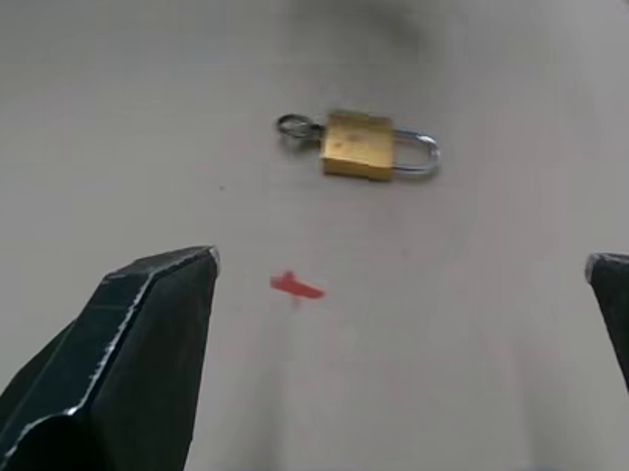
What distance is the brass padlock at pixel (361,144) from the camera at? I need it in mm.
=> 207
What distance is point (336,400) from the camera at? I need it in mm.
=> 164
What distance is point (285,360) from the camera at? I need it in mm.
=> 169
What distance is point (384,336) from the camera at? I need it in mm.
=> 175
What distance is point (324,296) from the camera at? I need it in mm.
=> 181
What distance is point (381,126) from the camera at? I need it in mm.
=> 212
